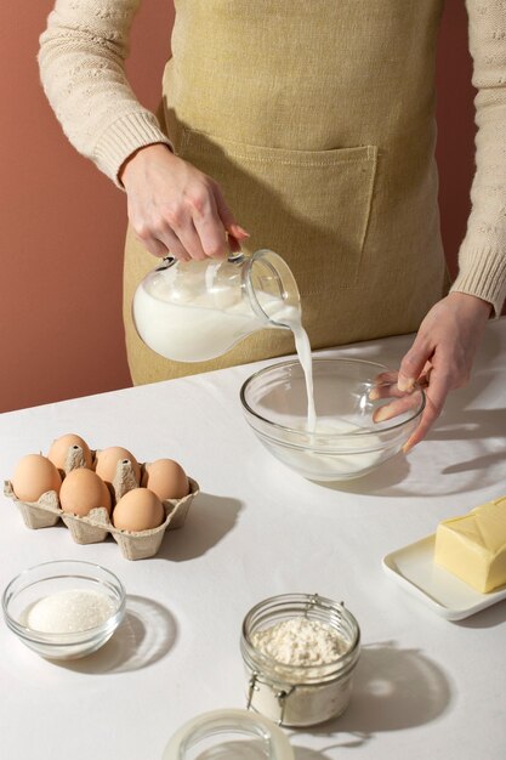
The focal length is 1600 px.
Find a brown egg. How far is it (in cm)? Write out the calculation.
Pixel: (35, 477)
Endpoints: (13, 489), (55, 468)
Size in pixels = √((55 − 13)² + (489 − 468)²) = 47 px
Actual size ≈ 4.2 cm
Distance from the camera = focal length × actual size / size in pixels = 1600 × 4.2 / 47 = 143.0 cm
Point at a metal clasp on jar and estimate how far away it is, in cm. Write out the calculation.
Pixel: (276, 691)
Endpoints: (249, 680), (285, 705)
Size in pixels = √((285 − 249)² + (705 − 680)²) = 44 px
Actual size ≈ 3.4 cm
Distance from the camera = focal length × actual size / size in pixels = 1600 × 3.4 / 44 = 123.6 cm
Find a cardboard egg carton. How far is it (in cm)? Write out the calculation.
Pixel: (101, 515)
Endpoints: (4, 493), (183, 522)
Size in pixels = √((183 − 4)² + (522 − 493)²) = 181 px
Actual size ≈ 16.3 cm
Distance from the camera = focal length × actual size / size in pixels = 1600 × 16.3 / 181 = 144.1 cm
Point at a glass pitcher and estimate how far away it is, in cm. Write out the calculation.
Pixel: (214, 304)
Endpoints: (134, 322), (296, 285)
Size in pixels = √((296 − 134)² + (322 − 285)²) = 166 px
Actual size ≈ 15.6 cm
Distance from the camera = focal length × actual size / size in pixels = 1600 × 15.6 / 166 = 150.4 cm
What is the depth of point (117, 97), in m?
1.701
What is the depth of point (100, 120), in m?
1.685
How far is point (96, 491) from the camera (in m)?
1.431
